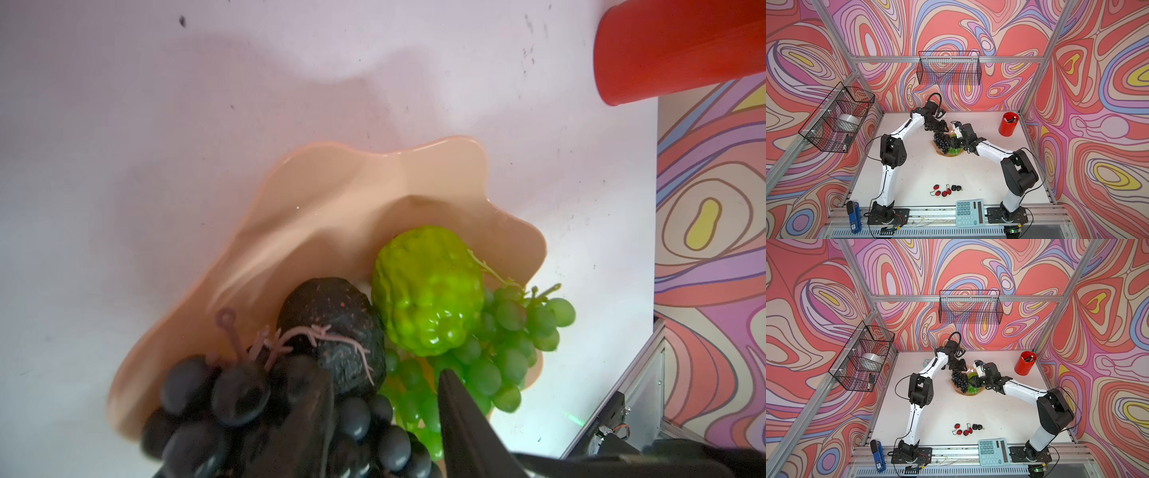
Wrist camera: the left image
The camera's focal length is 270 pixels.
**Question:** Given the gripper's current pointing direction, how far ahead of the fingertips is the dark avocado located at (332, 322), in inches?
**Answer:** 1.6 inches

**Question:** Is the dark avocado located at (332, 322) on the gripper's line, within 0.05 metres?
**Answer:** yep

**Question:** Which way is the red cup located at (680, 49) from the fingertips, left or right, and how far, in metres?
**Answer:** right by 0.290 metres

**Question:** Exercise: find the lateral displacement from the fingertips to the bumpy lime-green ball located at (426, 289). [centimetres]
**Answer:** right by 2.4 centimetres

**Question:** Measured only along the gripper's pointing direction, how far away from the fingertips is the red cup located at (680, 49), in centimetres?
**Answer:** 24.3 centimetres

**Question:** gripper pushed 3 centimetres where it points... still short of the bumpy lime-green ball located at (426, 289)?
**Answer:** yep

